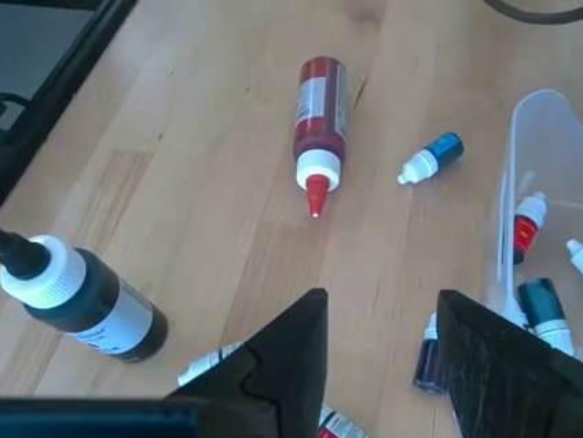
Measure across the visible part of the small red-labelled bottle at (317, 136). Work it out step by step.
True span ≈ 3.3 cm
Edges: (295, 136), (345, 137)
Span in pixels = √((345 - 295)² + (137 - 136)²) = 50 px
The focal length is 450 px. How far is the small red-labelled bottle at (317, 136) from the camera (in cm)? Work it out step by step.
Distance = focal length · true span / span in pixels = 450 · 3.3 / 50 = 29.7 cm
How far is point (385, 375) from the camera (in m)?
0.237
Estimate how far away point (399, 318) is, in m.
0.252
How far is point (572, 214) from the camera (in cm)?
27.9
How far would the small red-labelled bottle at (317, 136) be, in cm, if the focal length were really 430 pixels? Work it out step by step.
Distance = focal length · true span / span in pixels = 430 · 3.3 / 50 = 28.4 cm
